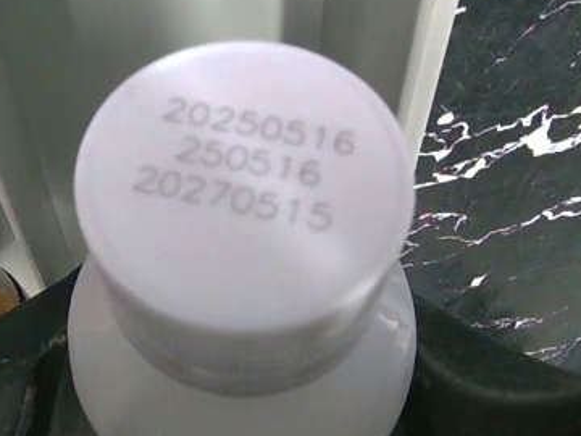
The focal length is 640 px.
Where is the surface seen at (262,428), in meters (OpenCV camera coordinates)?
(-0.003, 0.023, 0.070)

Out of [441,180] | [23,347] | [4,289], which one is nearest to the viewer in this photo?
[23,347]

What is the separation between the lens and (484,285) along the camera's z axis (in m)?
0.256

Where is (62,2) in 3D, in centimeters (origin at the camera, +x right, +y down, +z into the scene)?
(-4.1, -3.8, 10.7)

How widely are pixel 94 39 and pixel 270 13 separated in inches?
1.39

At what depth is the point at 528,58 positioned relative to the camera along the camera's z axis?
0.536 ft

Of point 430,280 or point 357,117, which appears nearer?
point 357,117

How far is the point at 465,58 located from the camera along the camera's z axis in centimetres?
15.5

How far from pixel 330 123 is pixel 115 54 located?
2.88 inches

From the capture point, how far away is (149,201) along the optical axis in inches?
2.21

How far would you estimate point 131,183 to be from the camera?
0.057 metres

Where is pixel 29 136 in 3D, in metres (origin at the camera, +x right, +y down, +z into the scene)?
(-0.054, -0.017, 0.127)

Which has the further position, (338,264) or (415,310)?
(415,310)

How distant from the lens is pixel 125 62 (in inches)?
4.79

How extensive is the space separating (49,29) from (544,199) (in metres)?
0.172

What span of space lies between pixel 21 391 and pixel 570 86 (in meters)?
0.164

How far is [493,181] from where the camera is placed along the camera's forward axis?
0.201 metres

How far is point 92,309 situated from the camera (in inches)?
3.17

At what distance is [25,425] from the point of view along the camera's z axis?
0.218 feet

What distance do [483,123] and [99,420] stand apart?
136 millimetres

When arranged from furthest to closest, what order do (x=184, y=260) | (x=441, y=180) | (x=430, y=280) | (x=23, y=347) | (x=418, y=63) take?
(x=430, y=280) > (x=441, y=180) > (x=418, y=63) > (x=23, y=347) > (x=184, y=260)

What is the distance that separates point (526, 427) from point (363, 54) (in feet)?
0.271

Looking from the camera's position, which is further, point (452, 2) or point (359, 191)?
point (452, 2)
